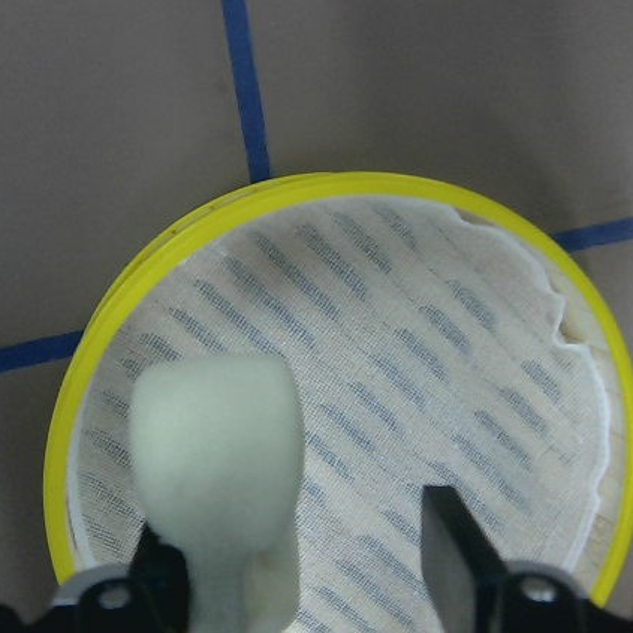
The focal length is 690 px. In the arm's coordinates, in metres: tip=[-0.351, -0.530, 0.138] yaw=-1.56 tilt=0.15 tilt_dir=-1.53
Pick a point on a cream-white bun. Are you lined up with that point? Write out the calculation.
Cream-white bun: at (216, 454)
Spot straight below the gripper: (303, 524)
Gap right in the picture ~ -0.021 m
Gap up in the picture ~ 0.022 m
Picture right, in the arm's axes = (cos(yaw), sin(yaw)) = (cos(-1.56), sin(-1.56)) = (0.011, -1.000)
Picture up, in the arm's axes = (-sin(yaw), cos(yaw)) = (1.000, 0.011)
Move = gap right * picture right + gap up * picture up = -0.021 * (0.011, -1.000) + 0.022 * (1.000, 0.011) = (0.022, 0.021) m
Goal = tip + move = (-0.351, -0.530) + (0.022, 0.021) = (-0.329, -0.509) m
Distance to move = sqrt(0.022**2 + 0.021**2) = 0.030 m
Lined up (within 0.02 m)? 0.030 >= 0.02, so no
